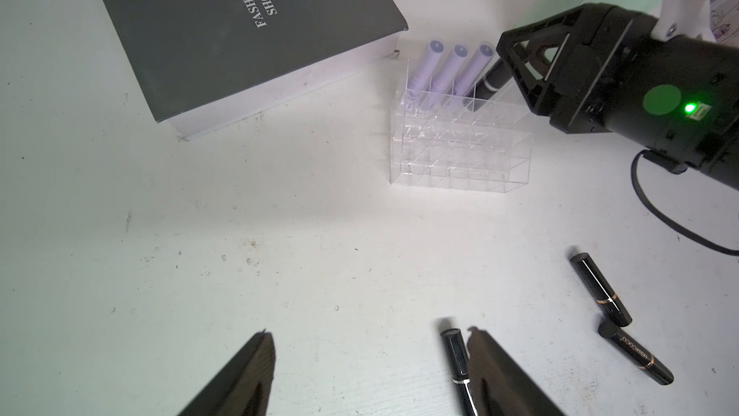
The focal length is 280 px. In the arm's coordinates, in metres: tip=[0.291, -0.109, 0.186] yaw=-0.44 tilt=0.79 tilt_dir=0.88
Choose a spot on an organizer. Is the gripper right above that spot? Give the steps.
Organizer: at (461, 168)
Going straight down, the gripper lands at: (327, 300)
Error right in the image ≈ 0.149 m
Error up in the image ≈ 0.135 m
Image right, in the arm's axes = (cos(yaw), sin(yaw)) = (cos(-0.44), sin(-0.44)) = (0.905, -0.426)
Image up, in the arm's axes = (-sin(yaw), cos(yaw)) = (0.426, 0.905)
Move = error right · image right + error up · image up = 0.149 · (0.905, -0.426) + 0.135 · (0.426, 0.905) = (0.192, 0.059) m
New position = tip + move = (0.291, -0.109) + (0.192, 0.059) = (0.483, -0.050) m
Length of the move = √(0.192² + 0.059²) = 0.201 m
Lined up (within 0.02 m)? 0.201 ≥ 0.02, so no
